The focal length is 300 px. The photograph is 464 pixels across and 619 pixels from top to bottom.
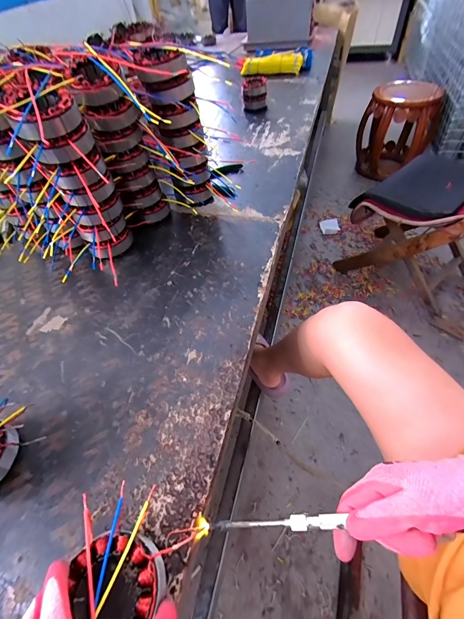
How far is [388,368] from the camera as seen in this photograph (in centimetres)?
38.9

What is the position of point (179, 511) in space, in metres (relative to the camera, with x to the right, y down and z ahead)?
(-0.056, 0.212, 0.313)

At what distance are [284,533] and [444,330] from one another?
0.820 metres

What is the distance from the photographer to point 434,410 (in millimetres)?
367

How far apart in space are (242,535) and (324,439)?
0.331 m

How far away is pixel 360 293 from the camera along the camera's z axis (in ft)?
3.718

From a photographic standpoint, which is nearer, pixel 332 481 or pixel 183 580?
pixel 183 580

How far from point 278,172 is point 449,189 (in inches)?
26.36

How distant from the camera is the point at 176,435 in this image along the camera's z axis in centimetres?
36.1

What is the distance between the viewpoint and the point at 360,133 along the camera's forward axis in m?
1.649

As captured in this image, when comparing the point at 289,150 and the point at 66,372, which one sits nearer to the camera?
the point at 66,372

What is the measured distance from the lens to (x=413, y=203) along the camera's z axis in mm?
1078

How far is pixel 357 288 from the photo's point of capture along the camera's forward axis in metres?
1.156

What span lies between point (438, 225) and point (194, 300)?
76.3 cm

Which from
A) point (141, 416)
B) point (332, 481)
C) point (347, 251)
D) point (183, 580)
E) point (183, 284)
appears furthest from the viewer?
point (347, 251)

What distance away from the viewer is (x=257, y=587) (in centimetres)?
69.1

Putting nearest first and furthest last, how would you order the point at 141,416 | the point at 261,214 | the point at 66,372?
the point at 141,416 → the point at 66,372 → the point at 261,214

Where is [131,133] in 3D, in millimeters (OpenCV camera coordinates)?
(-172, -302, 510)

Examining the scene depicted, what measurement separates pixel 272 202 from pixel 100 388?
0.511 m

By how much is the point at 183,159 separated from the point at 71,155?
0.797 ft

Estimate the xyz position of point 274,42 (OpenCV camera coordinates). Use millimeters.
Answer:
(209, -1319, 1469)

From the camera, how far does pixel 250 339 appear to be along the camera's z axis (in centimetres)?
44.1
